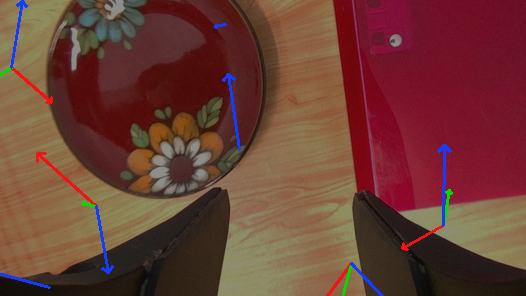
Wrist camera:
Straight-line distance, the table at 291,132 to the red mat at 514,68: 150 mm.
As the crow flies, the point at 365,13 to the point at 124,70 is 172 mm.
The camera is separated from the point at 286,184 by 270 mm.
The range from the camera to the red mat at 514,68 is 223 mm.
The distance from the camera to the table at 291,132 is 264 mm.
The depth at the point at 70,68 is 277 mm.
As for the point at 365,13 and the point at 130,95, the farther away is the point at 130,95.
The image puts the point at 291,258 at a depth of 275 mm.
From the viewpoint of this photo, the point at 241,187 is 277 mm away.
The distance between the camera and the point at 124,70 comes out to 276 mm.
